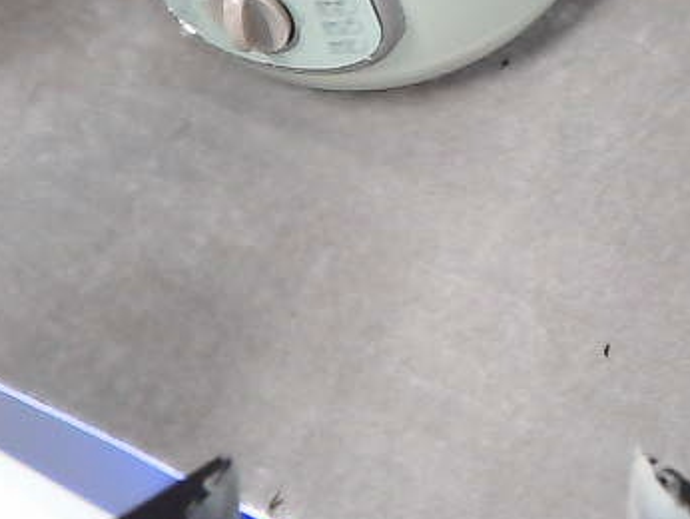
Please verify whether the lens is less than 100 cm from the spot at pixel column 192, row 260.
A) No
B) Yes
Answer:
B
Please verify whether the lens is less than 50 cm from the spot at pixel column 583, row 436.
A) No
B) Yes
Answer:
B
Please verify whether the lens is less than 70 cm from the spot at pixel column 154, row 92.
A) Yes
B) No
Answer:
A
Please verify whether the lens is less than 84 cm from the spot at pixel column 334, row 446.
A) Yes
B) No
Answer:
A
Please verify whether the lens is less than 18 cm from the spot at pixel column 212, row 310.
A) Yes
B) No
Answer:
B
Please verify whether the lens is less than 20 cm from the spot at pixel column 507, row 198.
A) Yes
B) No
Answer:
B
